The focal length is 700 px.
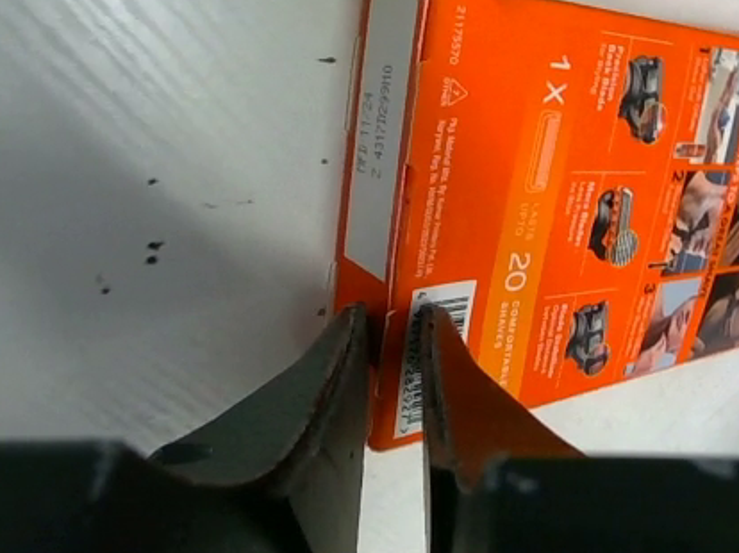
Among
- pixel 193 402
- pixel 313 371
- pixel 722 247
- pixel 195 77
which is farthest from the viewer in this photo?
pixel 722 247

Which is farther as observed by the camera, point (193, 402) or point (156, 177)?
point (193, 402)

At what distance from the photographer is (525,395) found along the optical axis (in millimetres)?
171

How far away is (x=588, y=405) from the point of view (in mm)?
235

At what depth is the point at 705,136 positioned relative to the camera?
0.567 feet

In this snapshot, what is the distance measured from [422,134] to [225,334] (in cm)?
6.0

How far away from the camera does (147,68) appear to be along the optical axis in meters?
0.12

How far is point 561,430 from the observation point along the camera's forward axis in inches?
9.09

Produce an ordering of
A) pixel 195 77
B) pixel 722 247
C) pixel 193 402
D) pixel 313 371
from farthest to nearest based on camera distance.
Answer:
pixel 722 247 > pixel 193 402 > pixel 195 77 > pixel 313 371

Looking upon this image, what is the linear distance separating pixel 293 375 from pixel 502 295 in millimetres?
65

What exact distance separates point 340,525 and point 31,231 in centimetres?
7.2

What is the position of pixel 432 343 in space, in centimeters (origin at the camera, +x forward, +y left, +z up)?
(12.0, -1.1, -1.1)

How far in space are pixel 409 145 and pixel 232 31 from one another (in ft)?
0.13

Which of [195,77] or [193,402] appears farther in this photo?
[193,402]

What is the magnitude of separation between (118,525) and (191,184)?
0.10 m

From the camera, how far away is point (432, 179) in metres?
0.13

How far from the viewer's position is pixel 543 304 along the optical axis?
16.2 cm

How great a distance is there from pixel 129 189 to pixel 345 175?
0.04m

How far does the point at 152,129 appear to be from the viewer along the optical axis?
0.421ft

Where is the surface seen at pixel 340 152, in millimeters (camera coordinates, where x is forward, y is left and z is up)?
(150, 6, 27)

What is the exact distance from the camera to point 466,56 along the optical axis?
0.13 meters

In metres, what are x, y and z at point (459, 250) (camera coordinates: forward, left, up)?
(0.142, -0.018, 0.005)

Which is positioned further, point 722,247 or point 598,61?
point 722,247
